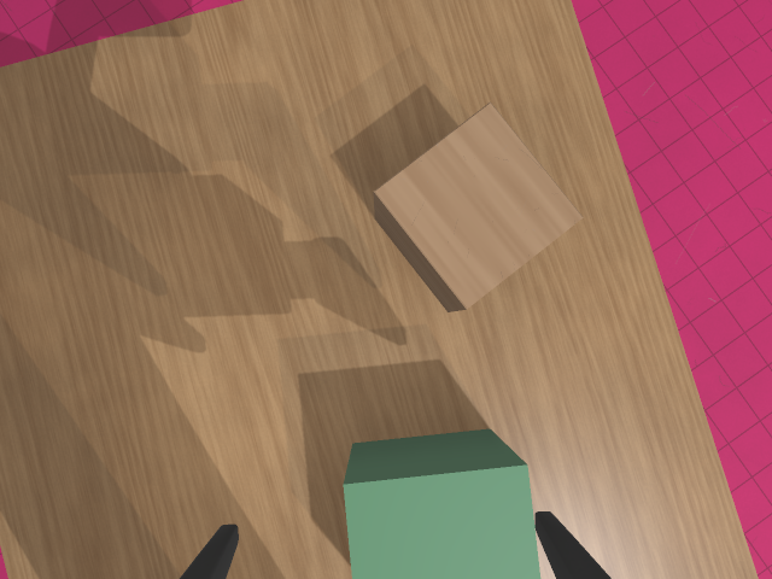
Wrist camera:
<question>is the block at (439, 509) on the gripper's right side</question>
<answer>Yes</answer>
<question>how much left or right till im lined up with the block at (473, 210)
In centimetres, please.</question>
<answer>2.7 centimetres to the right</answer>
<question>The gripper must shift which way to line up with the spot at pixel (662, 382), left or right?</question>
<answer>Right</answer>
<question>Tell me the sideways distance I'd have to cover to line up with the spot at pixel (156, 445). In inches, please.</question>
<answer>3.3 inches to the left</answer>
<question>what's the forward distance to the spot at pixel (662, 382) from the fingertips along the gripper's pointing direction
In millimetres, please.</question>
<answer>Approx. 80 millimetres</answer>
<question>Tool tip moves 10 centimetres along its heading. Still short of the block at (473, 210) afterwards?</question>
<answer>No</answer>
